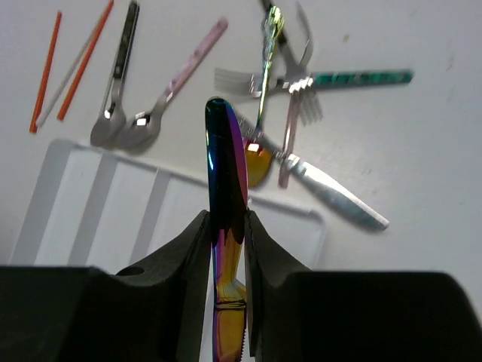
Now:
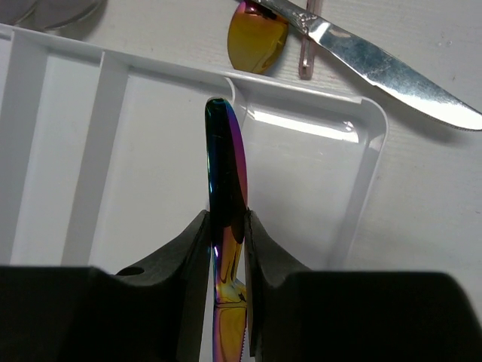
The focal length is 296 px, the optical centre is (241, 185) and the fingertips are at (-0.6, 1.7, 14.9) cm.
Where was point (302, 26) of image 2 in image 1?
[281, 157]
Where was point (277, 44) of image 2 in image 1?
[265, 168]
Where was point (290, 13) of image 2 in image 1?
[274, 149]
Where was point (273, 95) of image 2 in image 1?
[261, 200]
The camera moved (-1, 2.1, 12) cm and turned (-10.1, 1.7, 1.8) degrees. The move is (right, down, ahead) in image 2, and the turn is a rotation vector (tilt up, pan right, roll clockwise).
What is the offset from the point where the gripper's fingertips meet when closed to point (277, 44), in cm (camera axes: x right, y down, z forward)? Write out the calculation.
Same point in image 1: (265, 168)
Lens distortion: small
Corrected for the turn = (265, 168) rotated by (10.1, -1.7, -1.8) degrees = (255, 114)
Parallax in y = 114 - 44 = 70 px
Pixels from centre = 114 - 185 = -71 px
Depth = (focal length · move down - pixels from centre · move ahead) / parallax = (296 · 2.1 - (-71) · 12) / 70 = (621.6 - (-852)) / 70 = 1473.6 / 70 = 21.1 cm
Right of the camera = (x - centre x) · depth / focal length = (277 - 241) · 21.1 / 296 = 2.6 cm
Down from the camera = (y - centre y) · depth / focal length = (44 - 185) · 21.1 / 296 = -10.1 cm
From the fingertips = (right, down, depth) - fingertips = (2.6, -10.1, 21.1) - (-0.6, 1.7, 14.9) = (3.2, -11.8, 6.2) cm
If I closed now, would that point be between the fingertips? no
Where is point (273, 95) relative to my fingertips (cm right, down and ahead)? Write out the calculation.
Same point in image 1: (261, 200)
Lens distortion: small
Corrected for the turn = (261, 200) rotated by (10.1, -1.7, -1.8) degrees = (252, 147)
Parallax in y = 147 - 95 = 52 px
Pixels from centre = 147 - 185 = -38 px
Depth = (focal length · move down - pixels from centre · move ahead) / parallax = (296 · 2.1 - (-38) · 12) / 52 = (621.6 - (-456)) / 52 = 1077.6 / 52 = 20.7 cm
Right of the camera = (x - centre x) · depth / focal length = (273 - 241) · 20.7 / 296 = 2.2 cm
Down from the camera = (y - centre y) · depth / focal length = (95 - 185) · 20.7 / 296 = -6.3 cm
From the fingertips = (right, down, depth) - fingertips = (2.2, -6.3, 20.7) - (-0.6, 1.7, 14.9) = (2.8, -8.0, 5.8) cm
If I closed now, would that point be between the fingertips? no
